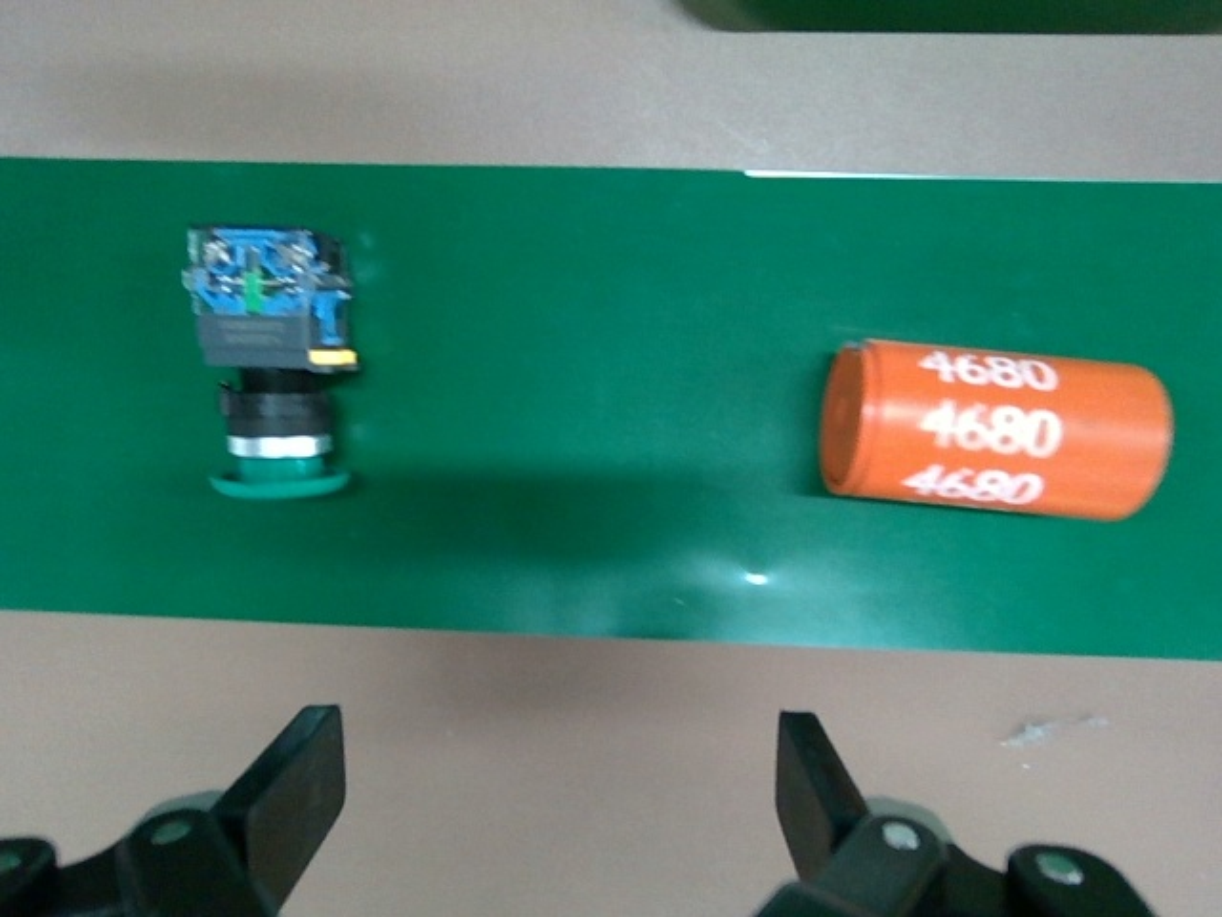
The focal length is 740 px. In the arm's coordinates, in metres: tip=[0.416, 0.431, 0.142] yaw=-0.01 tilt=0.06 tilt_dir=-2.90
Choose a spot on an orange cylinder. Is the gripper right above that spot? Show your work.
Orange cylinder: pixel (927, 425)
Spot straight below the gripper: (594, 612)
Gap right in the picture ≈ 0.091 m
Gap up in the picture ≈ 0.064 m
Picture right, in the arm's axes = (cos(yaw), sin(yaw)) = (cos(-0.01), sin(-0.01)) = (1.000, -0.010)
Picture up, in the arm's axes = (-sin(yaw), cos(yaw)) = (0.010, 1.000)
Move = gap right × picture right + gap up × picture up = 0.091 × (1.000, -0.010) + 0.064 × (0.010, 1.000) = (0.092, 0.063) m
New position = tip + move = (0.416, 0.431) + (0.092, 0.063) = (0.508, 0.494) m
Distance to move = √(0.092² + 0.063²) = 0.112 m
Lined up (within 0.02 m)? 0.112 ≥ 0.02, so no
